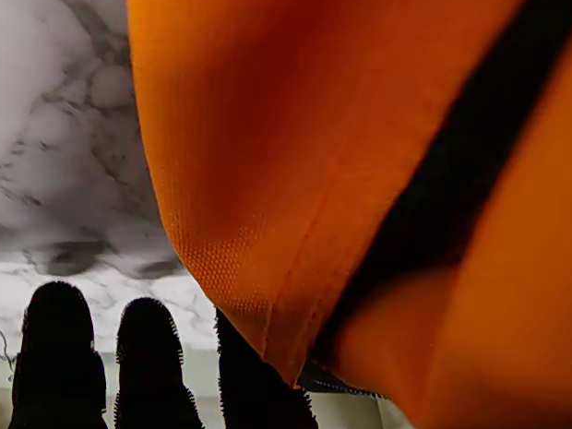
[request] pixel <117, 143> or pixel <159, 40> nearer to camera
[reply] Pixel <159, 40>
[request] What's the z-distance of pixel <111, 29> from the camera?
[reply] 7.0 cm
[request] Less than 10 cm between the lens and pixel <176, 56>? Reply YES or NO.
[reply] YES
[request] Compute the depth of pixel <37, 87> in camera coordinates.
[reply] 7.9 cm
